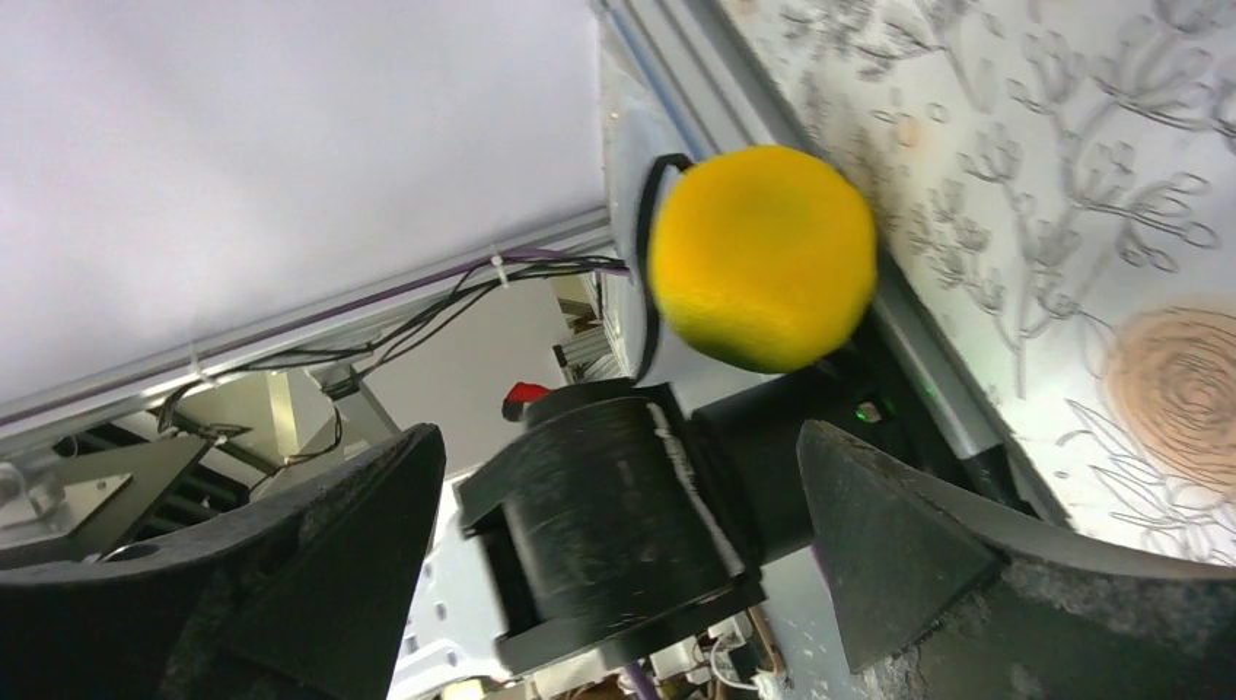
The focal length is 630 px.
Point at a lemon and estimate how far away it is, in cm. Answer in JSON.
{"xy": [761, 247], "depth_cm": 18.7}
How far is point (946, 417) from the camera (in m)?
0.199
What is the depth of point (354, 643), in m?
0.102
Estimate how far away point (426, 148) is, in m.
0.451
